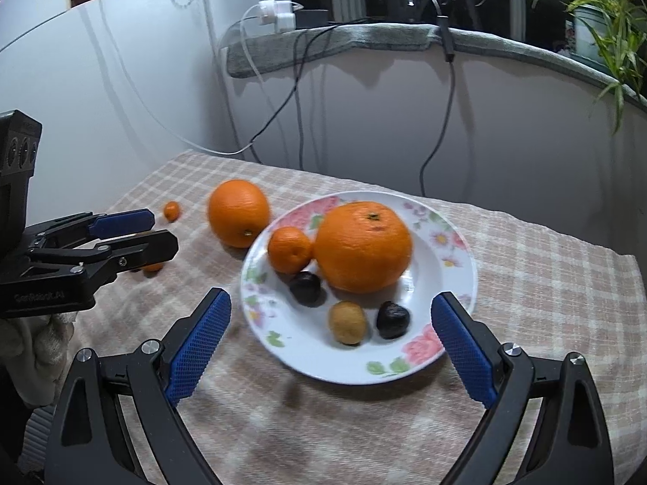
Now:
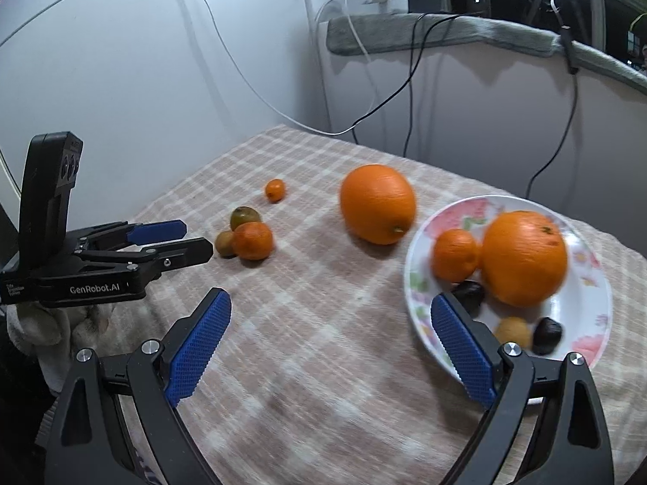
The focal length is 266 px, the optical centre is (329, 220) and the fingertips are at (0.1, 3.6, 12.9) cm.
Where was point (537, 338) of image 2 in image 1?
[379, 323]
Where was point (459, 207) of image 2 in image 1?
[307, 207]
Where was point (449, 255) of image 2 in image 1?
[273, 250]
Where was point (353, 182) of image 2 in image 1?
[213, 198]
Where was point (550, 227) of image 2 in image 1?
[377, 214]
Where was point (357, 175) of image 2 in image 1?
[217, 191]
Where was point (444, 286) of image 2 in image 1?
[283, 278]
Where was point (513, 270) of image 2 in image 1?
[331, 258]
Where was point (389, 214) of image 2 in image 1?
[237, 221]
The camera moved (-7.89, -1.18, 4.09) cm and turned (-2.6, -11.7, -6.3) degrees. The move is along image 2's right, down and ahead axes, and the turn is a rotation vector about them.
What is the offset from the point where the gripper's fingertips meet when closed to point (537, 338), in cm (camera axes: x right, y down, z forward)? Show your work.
Match in image 1: (379, 323)
Lens distortion: too large to triangulate
Estimated depth ≈ 12.2 cm
Right of the camera ≈ 13.9 cm
Down from the camera ≈ 7.9 cm
Offset = (right, down, depth) − fingertips = (13.9, 7.9, 12.2) − (0.1, 3.6, 12.9) = (13.8, 4.3, -0.7) cm
If I closed now, would that point be between the fingertips? no
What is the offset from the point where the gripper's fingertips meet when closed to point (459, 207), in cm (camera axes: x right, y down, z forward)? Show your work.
Match in image 1: (307, 207)
Lens distortion: too large to triangulate
Estimated depth ≈ 20.9 cm
Right of the camera ≈ 11.2 cm
Down from the camera ≈ -1.1 cm
Offset = (right, down, depth) − fingertips = (11.2, -1.1, 20.9) − (0.1, 3.6, 12.9) = (11.1, -4.7, 8.0) cm
If I closed now, would that point be between the fingertips? no
